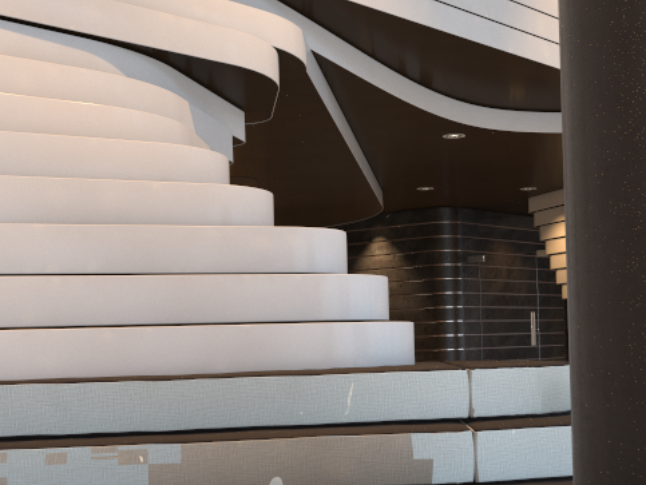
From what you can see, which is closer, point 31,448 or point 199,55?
point 31,448

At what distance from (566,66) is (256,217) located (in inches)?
111

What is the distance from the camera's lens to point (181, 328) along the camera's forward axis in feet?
13.1

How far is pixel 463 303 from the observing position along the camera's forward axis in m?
14.9

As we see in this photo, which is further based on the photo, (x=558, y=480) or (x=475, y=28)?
(x=475, y=28)

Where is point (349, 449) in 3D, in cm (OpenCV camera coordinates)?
(8, 62, 350)

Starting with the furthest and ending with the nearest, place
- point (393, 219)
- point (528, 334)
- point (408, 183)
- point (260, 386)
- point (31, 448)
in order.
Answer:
point (393, 219), point (528, 334), point (408, 183), point (260, 386), point (31, 448)

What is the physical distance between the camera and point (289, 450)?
3495mm

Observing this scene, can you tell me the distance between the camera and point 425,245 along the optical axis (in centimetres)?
1501

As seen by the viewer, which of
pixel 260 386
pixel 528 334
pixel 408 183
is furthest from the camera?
pixel 528 334

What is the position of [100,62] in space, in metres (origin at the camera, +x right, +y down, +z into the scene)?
(-0.95, -0.77, 5.27)

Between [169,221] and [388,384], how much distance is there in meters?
1.15

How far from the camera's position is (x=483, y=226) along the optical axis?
1491 cm

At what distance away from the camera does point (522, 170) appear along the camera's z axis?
11.9 meters

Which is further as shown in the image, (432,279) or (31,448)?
(432,279)

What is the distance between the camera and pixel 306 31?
6891mm

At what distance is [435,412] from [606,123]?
211 centimetres

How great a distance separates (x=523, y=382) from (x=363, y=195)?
8543 mm

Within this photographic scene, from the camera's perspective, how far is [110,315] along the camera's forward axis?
4086 millimetres

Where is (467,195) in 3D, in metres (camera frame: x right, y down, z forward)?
(1.71, -0.55, 13.92)

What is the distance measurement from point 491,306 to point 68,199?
10920mm

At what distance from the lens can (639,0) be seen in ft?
5.77

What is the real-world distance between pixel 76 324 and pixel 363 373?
1.00m
